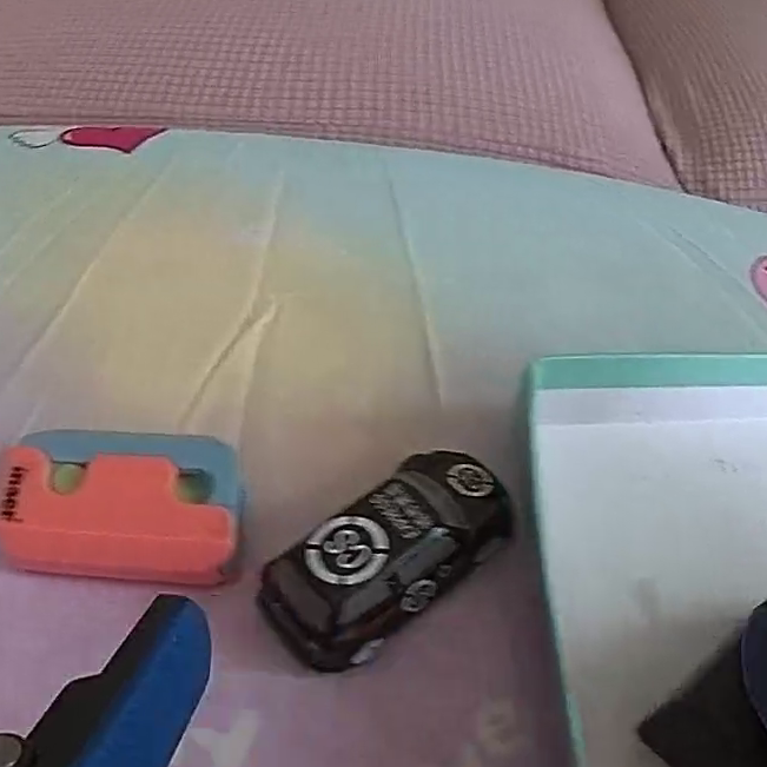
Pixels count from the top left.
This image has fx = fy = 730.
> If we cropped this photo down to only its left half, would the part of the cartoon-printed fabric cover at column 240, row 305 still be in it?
yes
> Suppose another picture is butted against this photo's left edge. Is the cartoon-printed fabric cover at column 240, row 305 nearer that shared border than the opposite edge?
yes
